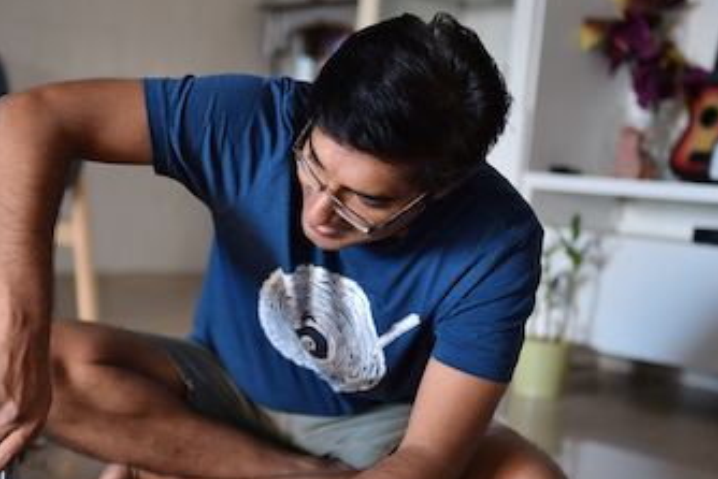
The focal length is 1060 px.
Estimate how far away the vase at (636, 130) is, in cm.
290.9
